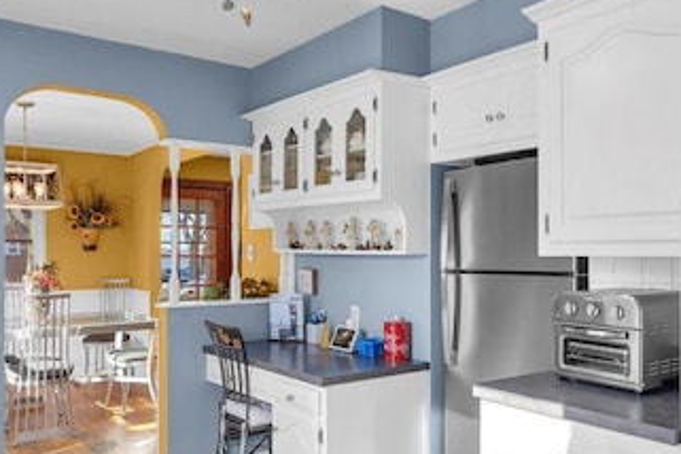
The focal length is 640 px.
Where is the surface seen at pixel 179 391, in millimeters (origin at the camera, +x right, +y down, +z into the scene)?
(-976, 995, 3834)

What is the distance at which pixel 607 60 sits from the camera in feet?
7.04

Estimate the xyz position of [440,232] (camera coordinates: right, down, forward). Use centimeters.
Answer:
(51, 3, 328)

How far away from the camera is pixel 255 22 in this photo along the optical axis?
3.51 meters

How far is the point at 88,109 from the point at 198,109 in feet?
5.88

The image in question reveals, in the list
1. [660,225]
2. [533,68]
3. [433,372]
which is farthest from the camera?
[433,372]

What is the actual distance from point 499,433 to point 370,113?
5.60 ft

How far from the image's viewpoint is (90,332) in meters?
5.68

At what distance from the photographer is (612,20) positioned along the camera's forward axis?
2131mm

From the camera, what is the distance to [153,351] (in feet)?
16.5

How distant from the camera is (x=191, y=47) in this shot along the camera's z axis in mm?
3915

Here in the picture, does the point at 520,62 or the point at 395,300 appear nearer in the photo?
the point at 520,62

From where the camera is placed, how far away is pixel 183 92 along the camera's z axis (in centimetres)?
405

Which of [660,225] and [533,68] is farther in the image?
[533,68]

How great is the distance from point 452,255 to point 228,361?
1384 mm

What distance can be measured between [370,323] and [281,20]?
1.75m

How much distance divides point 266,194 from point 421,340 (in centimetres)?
141

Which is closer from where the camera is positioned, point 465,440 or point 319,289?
point 465,440

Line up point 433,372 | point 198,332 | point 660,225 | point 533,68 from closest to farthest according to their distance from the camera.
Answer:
point 660,225 → point 533,68 → point 433,372 → point 198,332

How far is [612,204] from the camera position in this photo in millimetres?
2138

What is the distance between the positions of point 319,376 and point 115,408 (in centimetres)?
328

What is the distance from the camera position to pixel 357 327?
366cm

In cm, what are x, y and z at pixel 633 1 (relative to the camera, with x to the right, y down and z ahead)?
(93, -72, 207)
